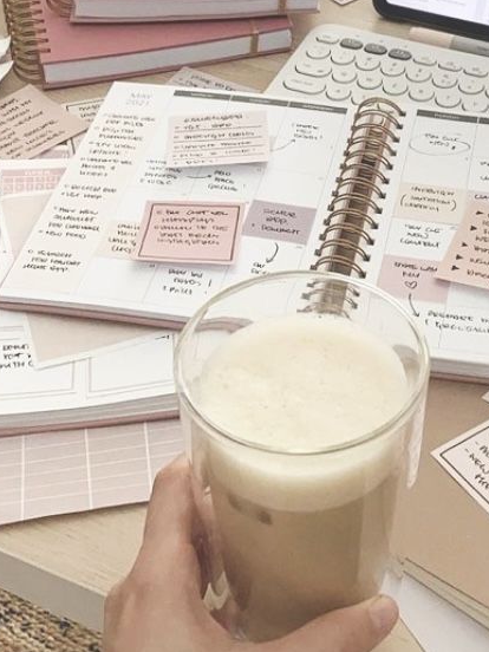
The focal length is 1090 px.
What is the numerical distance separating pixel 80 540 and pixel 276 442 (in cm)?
19

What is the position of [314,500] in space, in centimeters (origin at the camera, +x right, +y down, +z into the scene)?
(3, 7, 47)

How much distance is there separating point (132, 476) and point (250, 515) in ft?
0.47

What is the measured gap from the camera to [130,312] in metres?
0.67

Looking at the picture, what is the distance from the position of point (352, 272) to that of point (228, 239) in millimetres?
86

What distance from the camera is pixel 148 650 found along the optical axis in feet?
1.66

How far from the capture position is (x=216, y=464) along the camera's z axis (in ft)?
1.59

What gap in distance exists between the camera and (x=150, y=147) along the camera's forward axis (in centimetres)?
79

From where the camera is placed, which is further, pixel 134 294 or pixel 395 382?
pixel 134 294

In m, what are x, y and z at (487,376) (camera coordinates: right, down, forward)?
(0.14, 0.03, 0.63)

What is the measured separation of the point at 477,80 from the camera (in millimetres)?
869

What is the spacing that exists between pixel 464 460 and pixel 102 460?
203mm

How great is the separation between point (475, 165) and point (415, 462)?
293 mm

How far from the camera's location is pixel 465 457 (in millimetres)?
601

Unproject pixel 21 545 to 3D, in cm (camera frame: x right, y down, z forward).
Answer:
(-12, 12, 60)

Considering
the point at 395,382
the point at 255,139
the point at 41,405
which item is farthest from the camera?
the point at 255,139

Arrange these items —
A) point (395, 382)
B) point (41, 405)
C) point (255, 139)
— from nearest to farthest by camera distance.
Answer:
point (395, 382) < point (41, 405) < point (255, 139)

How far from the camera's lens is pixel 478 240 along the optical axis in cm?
69

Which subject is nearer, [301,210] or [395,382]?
[395,382]

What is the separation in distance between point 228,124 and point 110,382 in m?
0.24

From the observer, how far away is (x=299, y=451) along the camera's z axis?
0.45 meters

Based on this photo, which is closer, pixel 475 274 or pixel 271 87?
pixel 475 274

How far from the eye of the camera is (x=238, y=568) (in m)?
0.53
